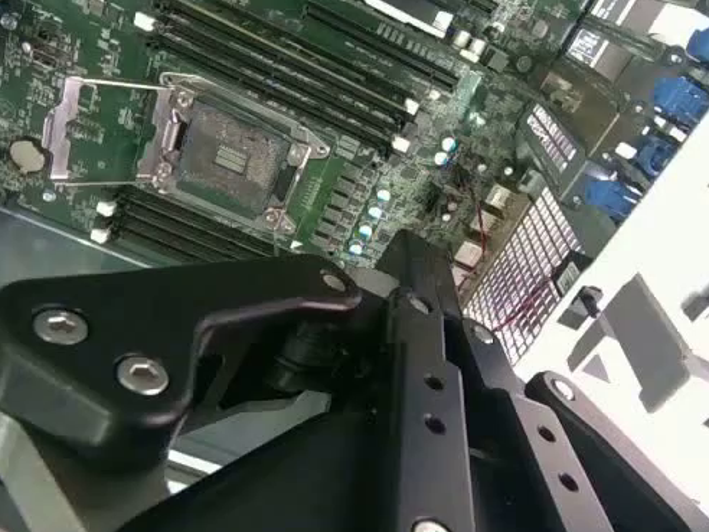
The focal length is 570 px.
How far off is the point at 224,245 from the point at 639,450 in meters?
0.311

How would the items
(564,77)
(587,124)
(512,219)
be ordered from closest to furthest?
(587,124) < (564,77) < (512,219)

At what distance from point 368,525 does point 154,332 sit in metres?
0.039

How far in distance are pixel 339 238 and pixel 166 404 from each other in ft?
0.999

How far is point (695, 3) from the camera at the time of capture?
201 mm

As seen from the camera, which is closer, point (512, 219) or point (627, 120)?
point (627, 120)

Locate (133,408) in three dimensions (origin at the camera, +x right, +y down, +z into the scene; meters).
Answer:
(-0.026, 0.017, 0.067)

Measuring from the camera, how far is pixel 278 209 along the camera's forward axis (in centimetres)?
36.2

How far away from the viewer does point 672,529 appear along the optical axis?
0.287 feet

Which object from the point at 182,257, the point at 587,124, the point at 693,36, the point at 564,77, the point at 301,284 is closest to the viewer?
the point at 301,284

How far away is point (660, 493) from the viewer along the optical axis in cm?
9.3

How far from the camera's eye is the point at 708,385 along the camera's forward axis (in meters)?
0.258

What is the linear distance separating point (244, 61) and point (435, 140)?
11.6cm

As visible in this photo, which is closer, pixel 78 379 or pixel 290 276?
pixel 78 379

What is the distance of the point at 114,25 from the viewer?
31.9 cm

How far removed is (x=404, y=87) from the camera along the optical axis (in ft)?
1.061

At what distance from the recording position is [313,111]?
33.3cm

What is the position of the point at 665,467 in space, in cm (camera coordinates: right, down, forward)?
(27.4, 17.8, 48.3)

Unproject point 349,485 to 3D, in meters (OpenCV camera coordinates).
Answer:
(-0.001, 0.030, 0.077)

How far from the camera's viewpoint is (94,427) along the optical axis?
0.067 m

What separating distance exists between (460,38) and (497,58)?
0.019 m

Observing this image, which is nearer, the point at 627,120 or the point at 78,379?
the point at 78,379

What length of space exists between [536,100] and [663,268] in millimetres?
159
